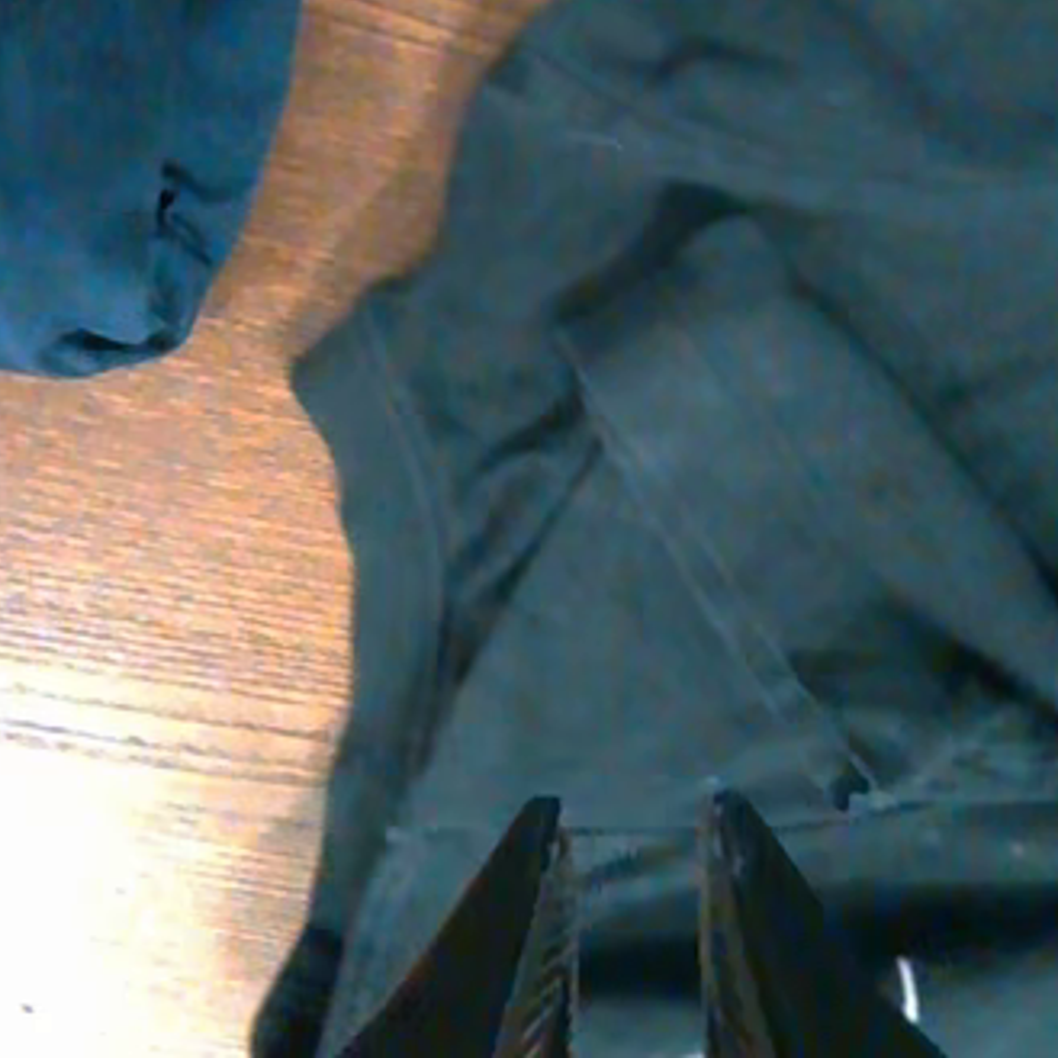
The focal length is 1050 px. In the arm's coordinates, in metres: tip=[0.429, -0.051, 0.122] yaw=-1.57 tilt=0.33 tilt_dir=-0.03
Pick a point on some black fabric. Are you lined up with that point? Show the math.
Black fabric: at (988, 413)
Spot straight below the gripper: (634, 564)
Offset right in the image ≈ 0.076 m
Offset up in the image ≈ 0.033 m
Image right, in the arm's axes = (cos(yaw), sin(yaw)) = (cos(-1.57), sin(-1.57)) = (0.001, -1.000)
Image up, in the arm's axes = (-sin(yaw), cos(yaw)) = (1.000, 0.001)
Move = offset right × image right + offset up × image up = 0.076 × (0.001, -1.000) + 0.033 × (1.000, 0.001) = (0.033, -0.076) m
Goal = tip + move = (0.429, -0.051) + (0.033, -0.076) = (0.462, -0.127) m
Distance to move = √(0.033² + (-0.076)²) = 0.083 m
Lined up (within 0.02 m)? 0.083 ≥ 0.02, so no
